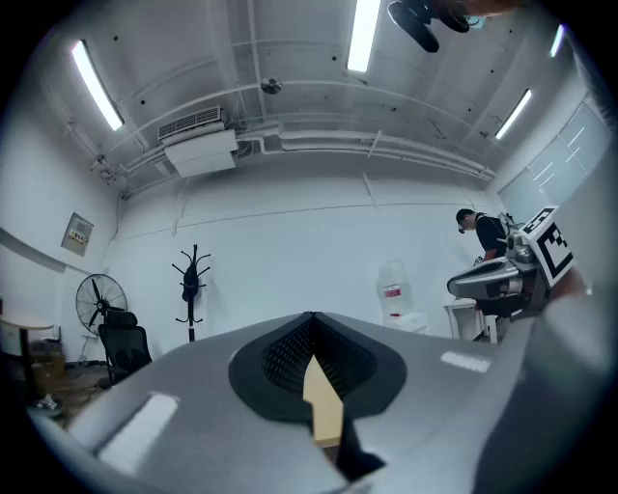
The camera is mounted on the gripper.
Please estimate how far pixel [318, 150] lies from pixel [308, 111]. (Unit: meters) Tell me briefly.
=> About 0.57 meters, straight-line.
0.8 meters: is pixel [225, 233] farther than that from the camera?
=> yes
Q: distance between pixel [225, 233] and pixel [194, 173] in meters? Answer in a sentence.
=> The distance is about 1.04 meters.
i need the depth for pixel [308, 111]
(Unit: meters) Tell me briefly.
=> Somewhere near 1.46 meters.
